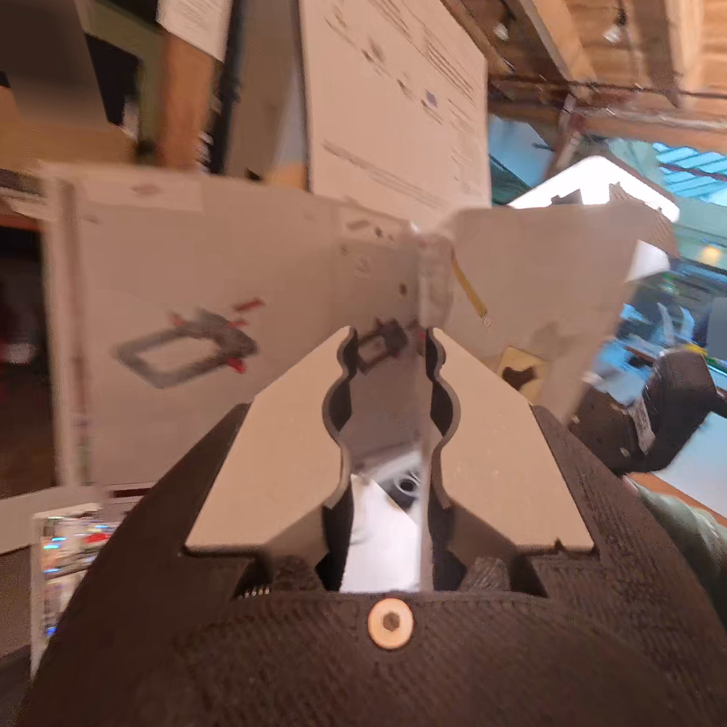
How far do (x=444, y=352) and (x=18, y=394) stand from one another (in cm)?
189.6

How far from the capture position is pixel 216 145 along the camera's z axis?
1085mm

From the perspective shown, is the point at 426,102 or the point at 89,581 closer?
the point at 89,581

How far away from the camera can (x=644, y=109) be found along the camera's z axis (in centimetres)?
426.4

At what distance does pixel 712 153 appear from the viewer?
427.3 centimetres

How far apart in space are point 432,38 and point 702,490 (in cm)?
94.0

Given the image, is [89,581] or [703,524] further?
[703,524]

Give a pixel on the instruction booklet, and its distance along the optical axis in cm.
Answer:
[217,287], 22.2 cm

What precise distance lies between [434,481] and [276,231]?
0.197 metres

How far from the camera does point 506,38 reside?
169.72 inches

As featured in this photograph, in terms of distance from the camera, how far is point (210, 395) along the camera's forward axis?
0.227 metres

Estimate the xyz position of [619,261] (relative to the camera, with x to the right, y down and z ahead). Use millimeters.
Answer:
(100, -40, 138)

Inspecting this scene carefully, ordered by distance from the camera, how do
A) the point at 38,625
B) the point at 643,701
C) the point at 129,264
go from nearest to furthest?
the point at 643,701 → the point at 129,264 → the point at 38,625

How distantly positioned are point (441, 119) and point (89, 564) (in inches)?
20.80

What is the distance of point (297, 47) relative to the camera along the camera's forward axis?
260mm

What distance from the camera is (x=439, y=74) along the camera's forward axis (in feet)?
1.242

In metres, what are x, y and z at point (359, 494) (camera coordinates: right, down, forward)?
(-0.001, 0.177, 0.506)

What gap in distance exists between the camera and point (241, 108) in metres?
3.996
